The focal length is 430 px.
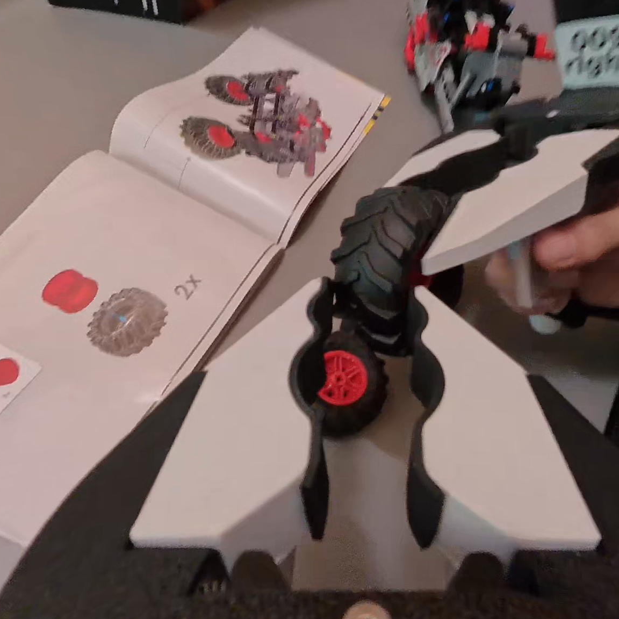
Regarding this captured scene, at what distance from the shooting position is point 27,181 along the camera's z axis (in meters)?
0.288

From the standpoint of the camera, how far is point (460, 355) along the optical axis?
9.6 cm

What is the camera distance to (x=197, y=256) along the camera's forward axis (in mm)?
269

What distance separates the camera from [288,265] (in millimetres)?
287

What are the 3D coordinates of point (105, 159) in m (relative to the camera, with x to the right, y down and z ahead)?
(-0.120, -0.090, 0.292)

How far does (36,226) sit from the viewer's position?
26.7cm

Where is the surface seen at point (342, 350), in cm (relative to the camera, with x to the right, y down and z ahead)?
(2.1, 2.3, 23.8)

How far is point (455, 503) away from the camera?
0.064 metres

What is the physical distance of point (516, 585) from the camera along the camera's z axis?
0.058m

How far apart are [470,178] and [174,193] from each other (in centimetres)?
18.6

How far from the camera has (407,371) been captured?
262 millimetres

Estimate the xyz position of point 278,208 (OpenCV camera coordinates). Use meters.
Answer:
(-0.016, -0.063, 0.286)

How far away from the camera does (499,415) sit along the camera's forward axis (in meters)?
0.079
